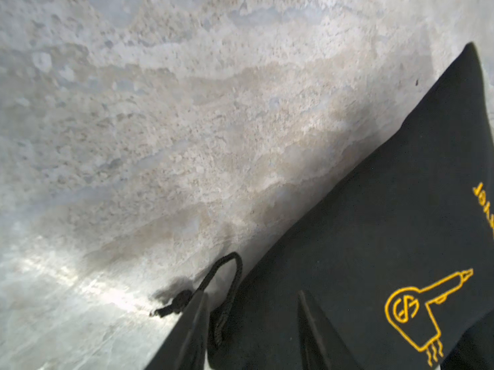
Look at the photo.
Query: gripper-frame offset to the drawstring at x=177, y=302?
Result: Left 41 mm, down 24 mm, forward 16 mm
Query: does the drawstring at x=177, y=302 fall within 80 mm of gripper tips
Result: Yes
